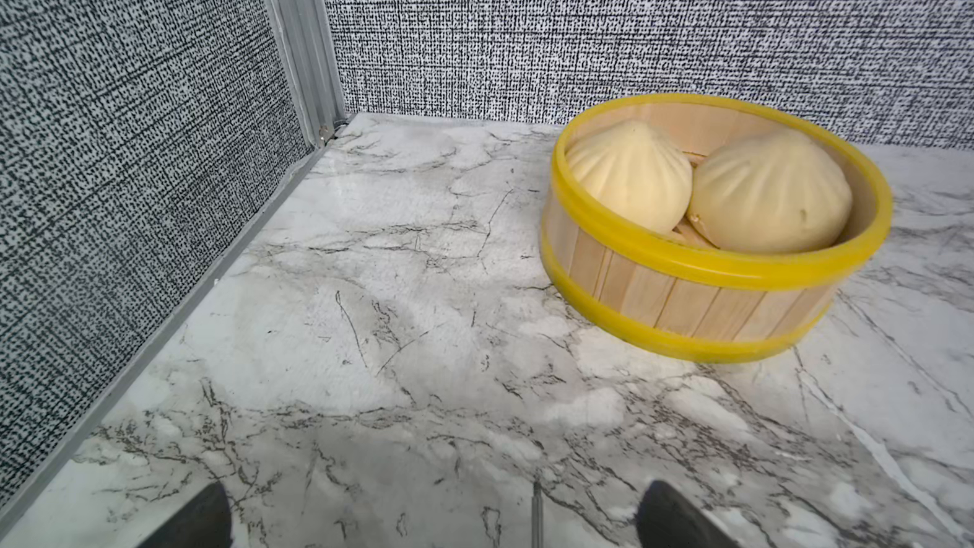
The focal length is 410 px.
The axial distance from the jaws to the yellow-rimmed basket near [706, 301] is 10.3 cm.
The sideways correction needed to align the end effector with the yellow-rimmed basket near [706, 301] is 13.0 cm to the right.
